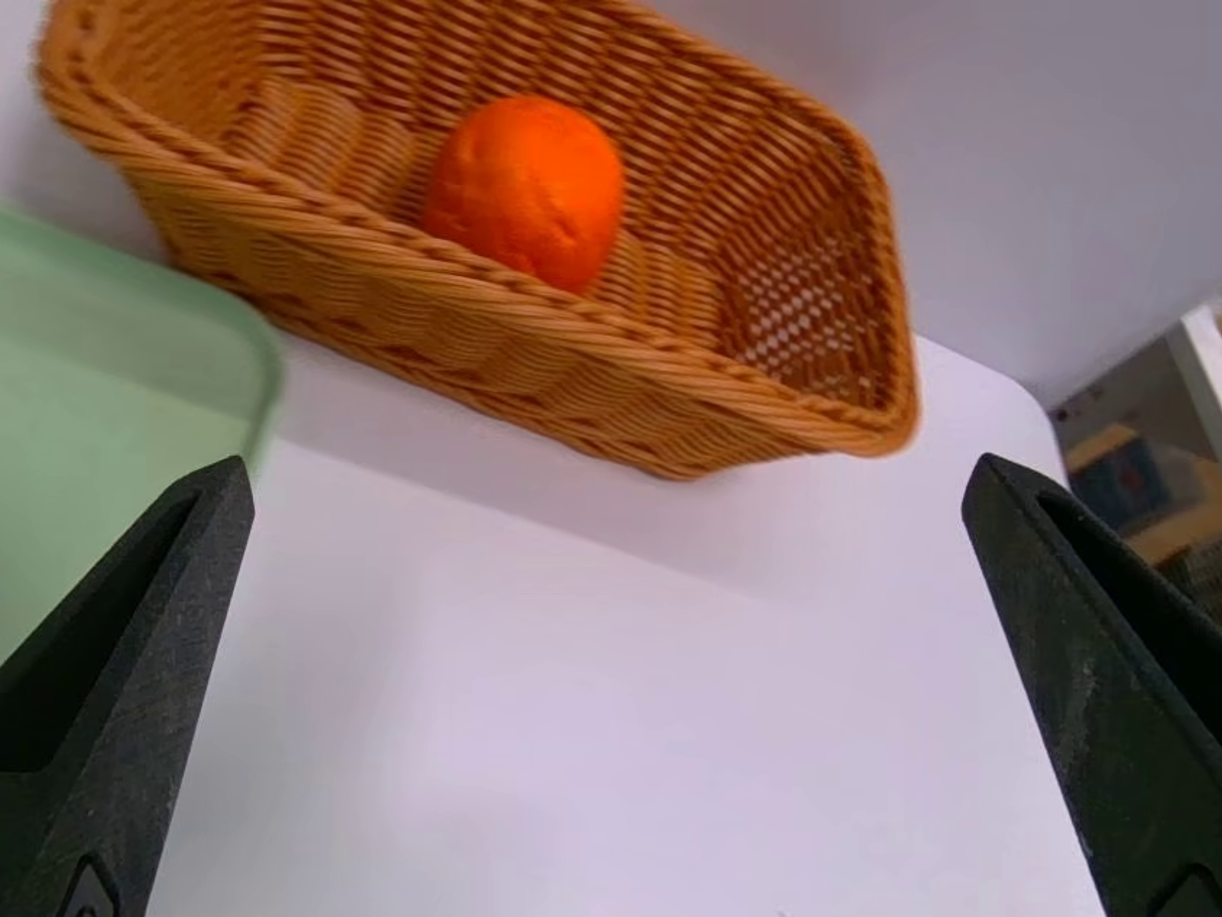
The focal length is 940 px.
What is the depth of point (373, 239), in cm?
25.7
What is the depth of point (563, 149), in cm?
31.8
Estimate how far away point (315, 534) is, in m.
0.305
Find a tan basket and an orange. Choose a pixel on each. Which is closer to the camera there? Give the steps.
Tan basket: at (268, 110), depth ~ 37.3 cm
Orange: at (525, 193), depth ~ 31.3 cm
Compare the depths: 31.3 < 37.3
Closer: orange
